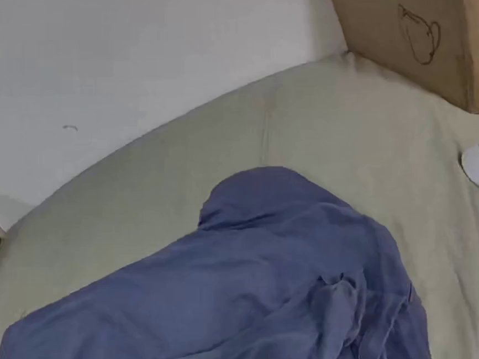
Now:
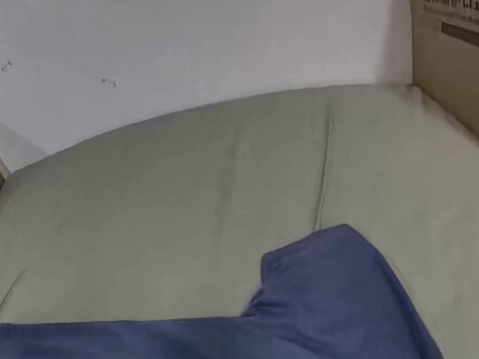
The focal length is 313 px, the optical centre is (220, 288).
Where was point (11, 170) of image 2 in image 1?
[4, 229]
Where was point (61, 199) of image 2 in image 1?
[50, 240]
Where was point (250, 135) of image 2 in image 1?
[200, 140]
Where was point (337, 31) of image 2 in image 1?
[262, 22]
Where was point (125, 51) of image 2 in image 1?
[77, 95]
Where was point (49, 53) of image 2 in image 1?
[11, 114]
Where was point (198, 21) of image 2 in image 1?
[133, 51]
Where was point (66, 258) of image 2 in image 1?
[59, 288]
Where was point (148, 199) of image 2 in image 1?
[119, 220]
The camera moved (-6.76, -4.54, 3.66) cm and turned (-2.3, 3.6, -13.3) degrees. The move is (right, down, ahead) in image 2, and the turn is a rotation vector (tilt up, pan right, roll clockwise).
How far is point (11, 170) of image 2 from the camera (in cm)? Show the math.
Match in image 1: (4, 229)
Lens distortion: too large to triangulate
Depth ≈ 106.3 cm
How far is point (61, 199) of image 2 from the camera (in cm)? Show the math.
Match in image 1: (50, 240)
Lens distortion: too large to triangulate
Depth ≈ 66.5 cm
